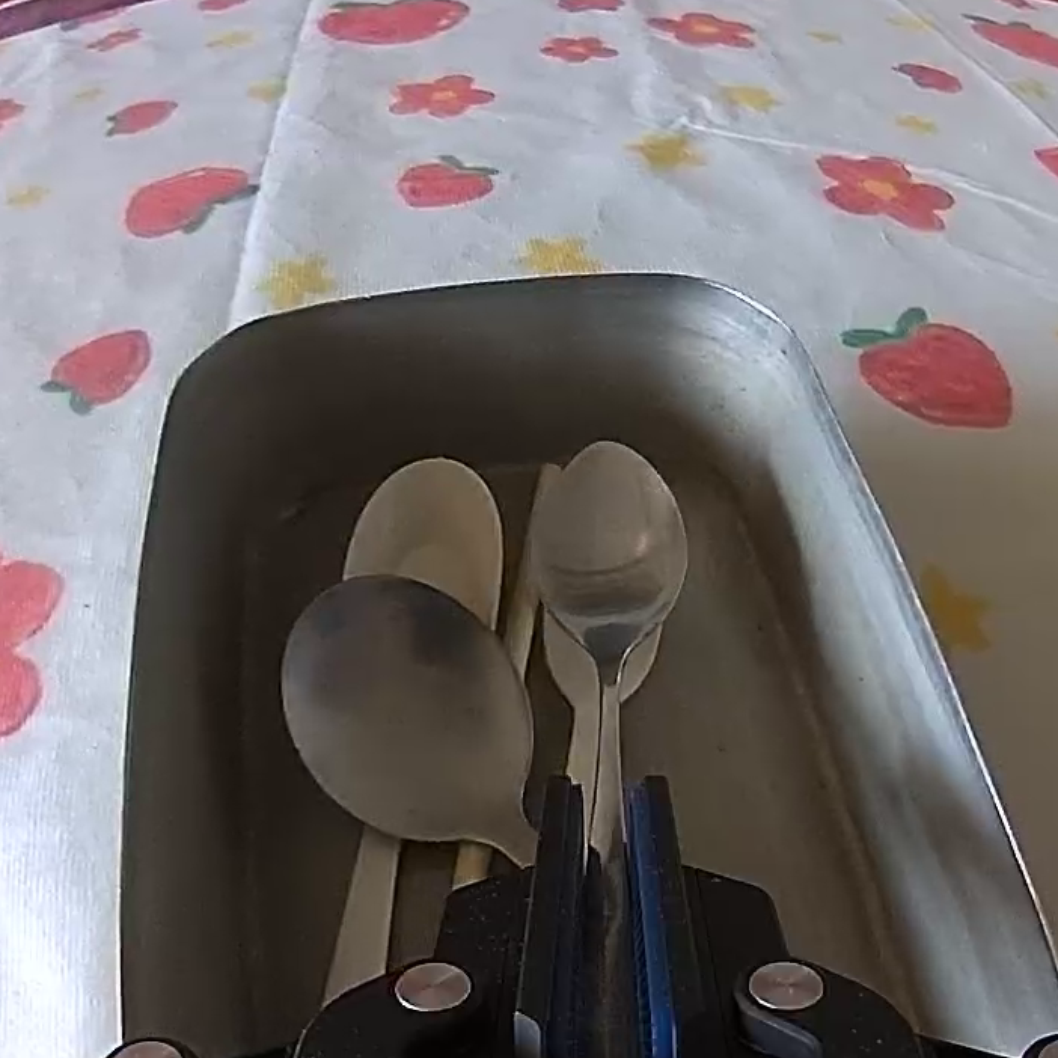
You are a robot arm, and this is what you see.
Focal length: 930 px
the metal spoon @ (403, 703) breadth:
0.042 m
the metal spoon @ (403, 703) vs the metal tray closest:
the metal spoon
